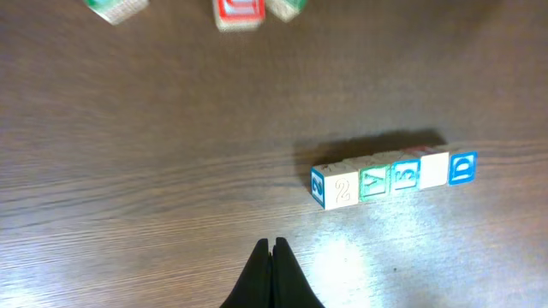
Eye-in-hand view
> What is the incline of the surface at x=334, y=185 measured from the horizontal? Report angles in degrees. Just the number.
1
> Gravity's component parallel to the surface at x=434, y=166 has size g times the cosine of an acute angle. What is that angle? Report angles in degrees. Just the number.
90
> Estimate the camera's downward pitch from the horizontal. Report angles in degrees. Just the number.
71
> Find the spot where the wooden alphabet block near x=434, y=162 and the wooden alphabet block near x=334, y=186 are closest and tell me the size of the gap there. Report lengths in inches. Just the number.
2.3
